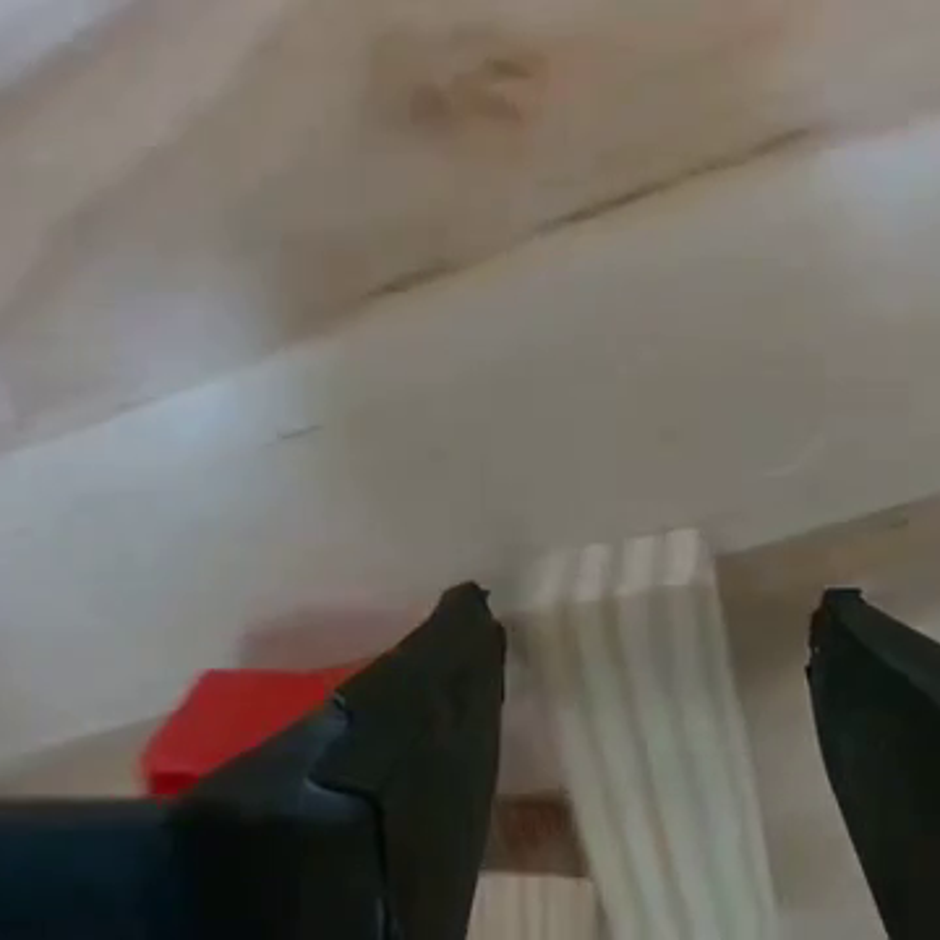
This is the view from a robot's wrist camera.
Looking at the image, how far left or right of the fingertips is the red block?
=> I'd say 54mm to the left.
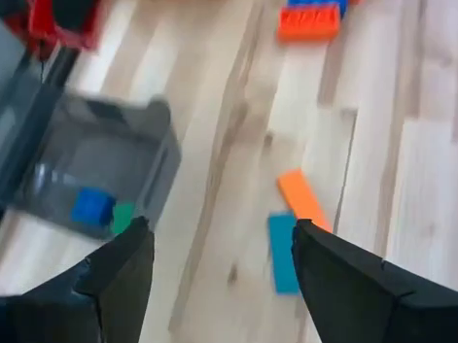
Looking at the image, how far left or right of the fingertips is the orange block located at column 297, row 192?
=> I'd say 87mm to the right.
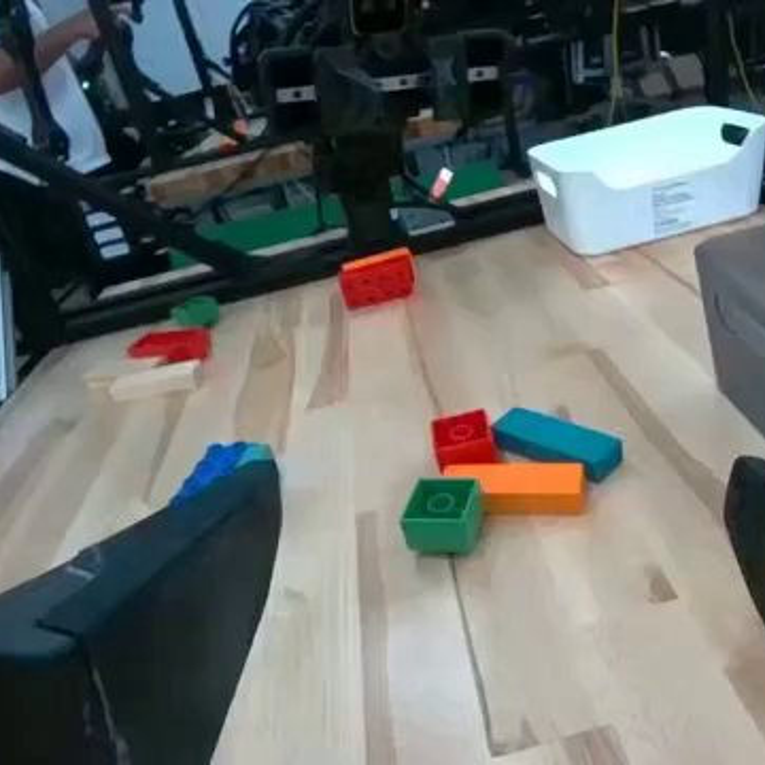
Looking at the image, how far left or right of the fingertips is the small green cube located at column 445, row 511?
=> I'd say 16mm to the left.
